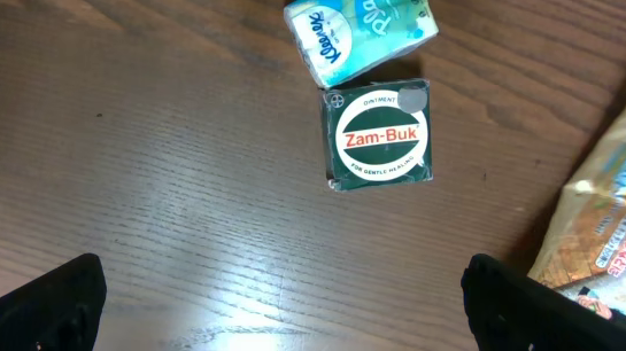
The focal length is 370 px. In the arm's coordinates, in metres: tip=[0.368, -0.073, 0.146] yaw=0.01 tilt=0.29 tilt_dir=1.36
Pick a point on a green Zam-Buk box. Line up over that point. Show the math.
Green Zam-Buk box: pixel (376, 122)
Where the gripper would land: (264, 155)
Gap right in the image ≈ 0.065 m
Gap up in the image ≈ 0.025 m
Image right, in the arm's axes = (cos(yaw), sin(yaw)) = (cos(0.01), sin(0.01)) = (1.000, 0.010)
Image up, in the arm's axes = (-sin(yaw), cos(yaw)) = (-0.010, 1.000)
Move = gap right * image right + gap up * image up = 0.065 * (1.000, 0.010) + 0.025 * (-0.010, 1.000) = (0.065, 0.026) m
Target = tip + move = (0.368, -0.073) + (0.065, 0.026) = (0.433, -0.047) m
Distance to move = sqrt(0.065^2 + 0.026^2) = 0.070 m
Lined up already (within 0.02 m)? 0.070 >= 0.02, so no
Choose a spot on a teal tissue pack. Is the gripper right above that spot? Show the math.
Teal tissue pack: pixel (361, 20)
Where the gripper would land: (264, 155)
Gap right in the image ≈ 0.051 m
Gap up in the image ≈ 0.082 m
Image right, in the arm's axes = (cos(yaw), sin(yaw)) = (cos(0.01), sin(0.01)) = (1.000, 0.010)
Image up, in the arm's axes = (-sin(yaw), cos(yaw)) = (-0.010, 1.000)
Move = gap right * image right + gap up * image up = 0.051 * (1.000, 0.010) + 0.082 * (-0.010, 1.000) = (0.050, 0.083) m
Target = tip + move = (0.368, -0.073) + (0.050, 0.083) = (0.418, 0.010) m
Distance to move = sqrt(0.050^2 + 0.083^2) = 0.097 m
Lined up (within 0.02 m)? 0.097 >= 0.02, so no
